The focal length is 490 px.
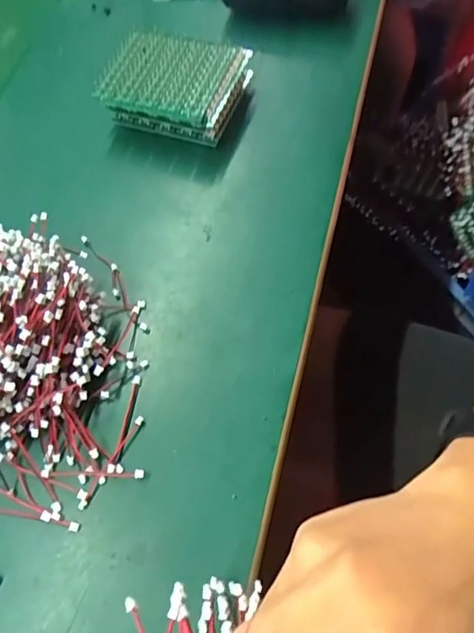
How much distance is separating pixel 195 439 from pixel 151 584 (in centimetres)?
7.7

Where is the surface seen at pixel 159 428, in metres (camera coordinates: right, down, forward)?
(-0.045, 0.065, 0.282)

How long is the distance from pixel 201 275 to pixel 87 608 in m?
0.203

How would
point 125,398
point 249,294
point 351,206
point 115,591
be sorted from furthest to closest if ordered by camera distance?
point 351,206, point 249,294, point 125,398, point 115,591

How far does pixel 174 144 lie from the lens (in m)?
0.385

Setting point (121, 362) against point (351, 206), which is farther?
point (351, 206)

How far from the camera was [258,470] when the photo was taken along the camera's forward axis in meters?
0.270

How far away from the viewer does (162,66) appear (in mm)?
376

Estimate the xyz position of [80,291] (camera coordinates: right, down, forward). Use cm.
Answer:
(-9.2, -1.5, 28.7)

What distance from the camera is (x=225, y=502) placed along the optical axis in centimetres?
26.2

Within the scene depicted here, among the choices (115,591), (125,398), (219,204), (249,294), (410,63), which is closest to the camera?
(115,591)

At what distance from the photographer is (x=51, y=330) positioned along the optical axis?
0.270 m

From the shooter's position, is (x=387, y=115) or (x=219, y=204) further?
(x=387, y=115)

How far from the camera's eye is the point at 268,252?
33.7cm

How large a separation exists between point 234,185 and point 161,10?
23.1 centimetres

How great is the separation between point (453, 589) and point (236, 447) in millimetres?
138

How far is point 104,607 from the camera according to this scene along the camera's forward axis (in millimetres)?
243

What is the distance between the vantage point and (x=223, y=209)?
35.6 centimetres

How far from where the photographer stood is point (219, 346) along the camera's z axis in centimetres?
30.7

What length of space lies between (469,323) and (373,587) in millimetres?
676

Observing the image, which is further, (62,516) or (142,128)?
(142,128)

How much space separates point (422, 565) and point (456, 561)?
0.016 metres

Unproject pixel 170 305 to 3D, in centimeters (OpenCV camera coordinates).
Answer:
(-4.4, -0.7, 32.0)
